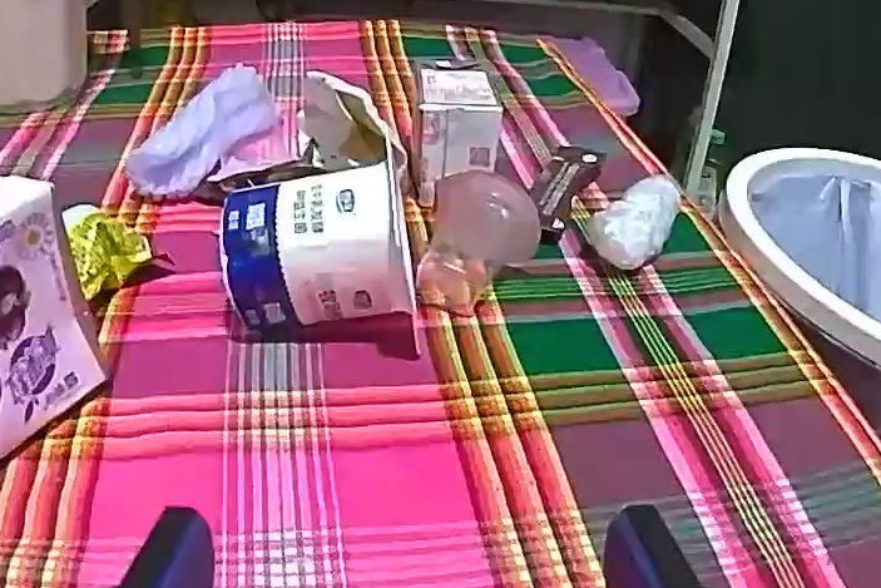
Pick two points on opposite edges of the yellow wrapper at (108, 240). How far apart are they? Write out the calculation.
Real size ~ 3.0 cm
Edge pixels: (100, 209), (120, 286)
Size in pixels = sqrt((120 - 100)**2 + (286 - 209)**2) = 80 px
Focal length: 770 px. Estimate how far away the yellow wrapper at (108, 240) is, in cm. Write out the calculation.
Depth = focal length * real size / size in pixels = 770 * 3.0 / 80 = 28.9 cm
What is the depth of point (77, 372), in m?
0.230
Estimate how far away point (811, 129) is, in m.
1.362
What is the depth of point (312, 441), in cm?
23.2
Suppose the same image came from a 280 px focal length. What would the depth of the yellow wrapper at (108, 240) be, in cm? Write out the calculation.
Depth = focal length * real size / size in pixels = 280 * 3.0 / 80 = 10.5 cm
